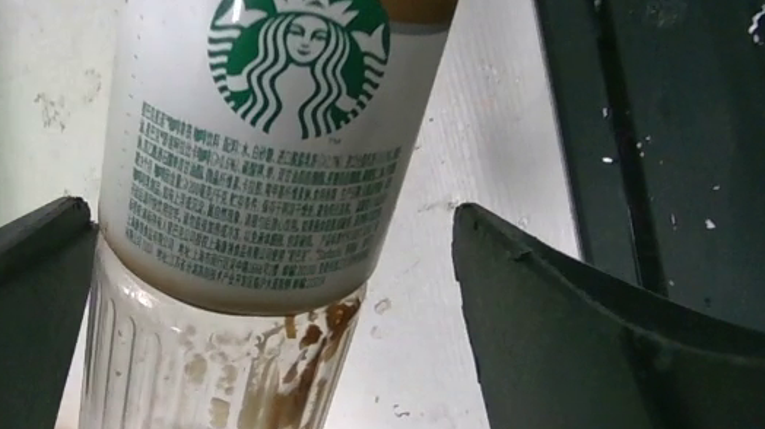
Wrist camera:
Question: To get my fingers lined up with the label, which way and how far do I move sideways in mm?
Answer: 3 mm right.

